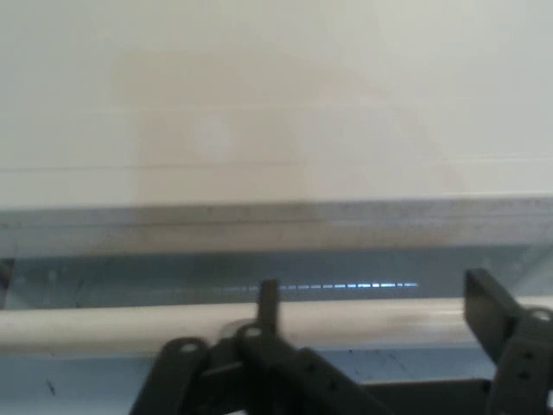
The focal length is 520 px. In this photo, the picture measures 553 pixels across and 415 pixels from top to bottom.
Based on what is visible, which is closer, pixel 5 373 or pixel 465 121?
pixel 465 121

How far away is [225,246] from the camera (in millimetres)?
259

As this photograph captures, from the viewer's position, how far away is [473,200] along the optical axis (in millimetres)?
235

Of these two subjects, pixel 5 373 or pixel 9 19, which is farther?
pixel 5 373

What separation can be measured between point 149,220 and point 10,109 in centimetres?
8.8

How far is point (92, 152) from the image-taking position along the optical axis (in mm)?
243

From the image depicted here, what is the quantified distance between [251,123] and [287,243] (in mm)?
61

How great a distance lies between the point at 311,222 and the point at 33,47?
17.0 centimetres

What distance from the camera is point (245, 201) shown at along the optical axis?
0.232 m

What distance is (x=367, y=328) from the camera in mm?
214

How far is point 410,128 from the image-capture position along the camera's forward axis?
0.252 m

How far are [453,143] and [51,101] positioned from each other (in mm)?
194

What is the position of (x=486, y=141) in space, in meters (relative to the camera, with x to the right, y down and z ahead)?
(0.099, -0.031, 0.249)

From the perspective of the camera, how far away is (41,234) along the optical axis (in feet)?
0.802

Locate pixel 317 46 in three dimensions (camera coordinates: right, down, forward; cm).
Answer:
(2.1, -8.5, 27.6)

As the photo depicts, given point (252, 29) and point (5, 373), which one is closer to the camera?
point (252, 29)

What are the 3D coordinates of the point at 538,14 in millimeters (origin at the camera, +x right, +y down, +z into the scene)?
(144, -106, 290)

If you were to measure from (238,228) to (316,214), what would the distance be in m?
0.038

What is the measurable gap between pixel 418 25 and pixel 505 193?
0.353ft

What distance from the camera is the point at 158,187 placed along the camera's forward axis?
0.235 m

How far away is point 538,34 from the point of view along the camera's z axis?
283mm
